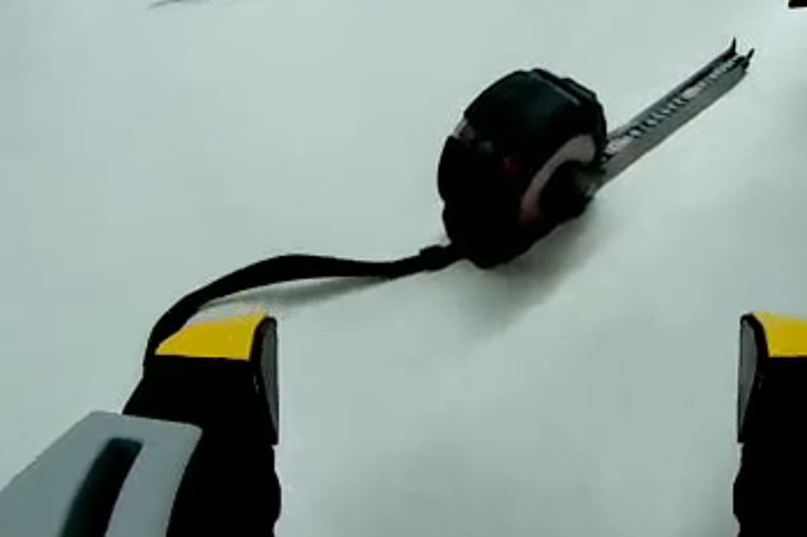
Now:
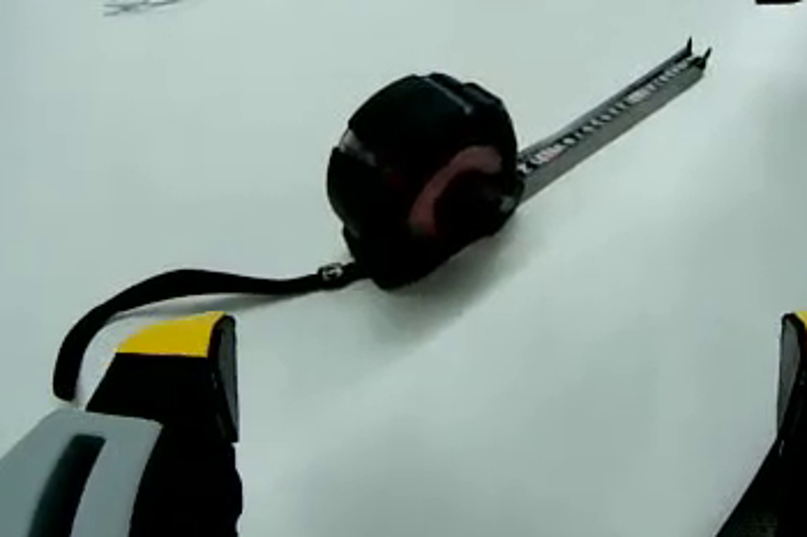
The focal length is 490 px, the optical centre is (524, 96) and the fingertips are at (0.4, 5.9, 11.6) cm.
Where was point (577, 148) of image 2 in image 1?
[643, 140]
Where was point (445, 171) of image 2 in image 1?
[553, 160]
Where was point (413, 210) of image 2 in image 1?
[525, 197]
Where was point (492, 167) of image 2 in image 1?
[587, 156]
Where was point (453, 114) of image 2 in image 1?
[563, 106]
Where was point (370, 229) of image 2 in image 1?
[477, 213]
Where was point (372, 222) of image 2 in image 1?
[481, 206]
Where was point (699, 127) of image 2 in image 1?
[746, 123]
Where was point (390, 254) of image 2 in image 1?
[491, 239]
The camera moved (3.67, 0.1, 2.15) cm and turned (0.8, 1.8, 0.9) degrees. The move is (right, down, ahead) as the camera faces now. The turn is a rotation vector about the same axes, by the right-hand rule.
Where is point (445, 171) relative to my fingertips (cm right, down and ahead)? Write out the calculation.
Match in image 1: (553, 160)
Lens distortion: small
Corrected for the turn = (553, 160) rotated by (-0.8, -1.8, -0.9) degrees = (539, 167)
Disparity in x = 539 - 445 = 94 px
Pixels from centre = 539 - 524 = 15 px
Depth = (focal length * move right - pixels from centre * move ahead) / disparity = (490 * 3.67 - 15 * 2.15) / 94 = (1798.3 - 32.25) / 94 = 1766.05 / 94 = 18.8 cm
Right of the camera = (x - centre x) * depth / focal length = (445 - 524) * 18.8 / 490 = -3.0 cm
Down from the camera = (y - centre y) * depth / focal length = (171 - 96) * 18.8 / 490 = 2.9 cm
From the fingertips = (right, down, depth) - fingertips = (-3.0, 2.9, 18.8) - (0.4, 5.9, 11.6) = (-3.4, -3.0, 7.2) cm
Between the fingers? no
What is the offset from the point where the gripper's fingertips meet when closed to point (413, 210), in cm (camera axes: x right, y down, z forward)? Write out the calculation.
Match in image 1: (525, 197)
Lens distortion: small
Corrected for the turn = (525, 197) rotated by (-0.8, -1.8, -0.9) degrees = (511, 204)
Disparity in x = 511 - 413 = 98 px
Pixels from centre = 511 - 524 = -13 px
Depth = (focal length * move right - pixels from centre * move ahead) / disparity = (490 * 3.67 - (-13) * 2.15) / 98 = (1798.3 - (-27.95)) / 98 = 1826.25 / 98 = 18.6 cm
Right of the camera ~ -4.4 cm
Down from the camera ~ 4.6 cm
From the fingertips = (right, down, depth) - fingertips = (-4.4, 4.6, 18.6) - (0.4, 5.9, 11.6) = (-4.8, -1.3, 7.0) cm
Between the fingers? no
